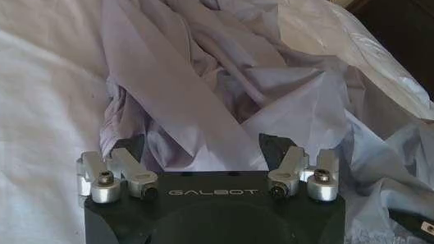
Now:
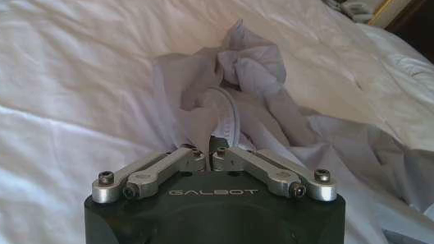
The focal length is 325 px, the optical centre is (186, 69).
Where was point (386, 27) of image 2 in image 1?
[346, 7]
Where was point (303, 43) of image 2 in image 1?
[278, 2]
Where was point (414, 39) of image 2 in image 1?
[370, 22]
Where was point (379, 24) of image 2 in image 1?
[340, 3]
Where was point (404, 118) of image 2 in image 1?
hidden
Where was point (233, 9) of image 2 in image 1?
out of view
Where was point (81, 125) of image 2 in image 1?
out of view
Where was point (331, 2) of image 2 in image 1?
out of view
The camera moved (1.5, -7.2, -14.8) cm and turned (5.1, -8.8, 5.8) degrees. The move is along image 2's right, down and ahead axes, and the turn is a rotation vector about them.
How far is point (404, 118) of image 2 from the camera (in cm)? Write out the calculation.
Match in image 1: hidden, so can't triangulate
Depth: about 95.1 cm
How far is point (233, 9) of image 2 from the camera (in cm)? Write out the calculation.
Match in image 1: out of view, so can't triangulate
Depth: about 106.9 cm
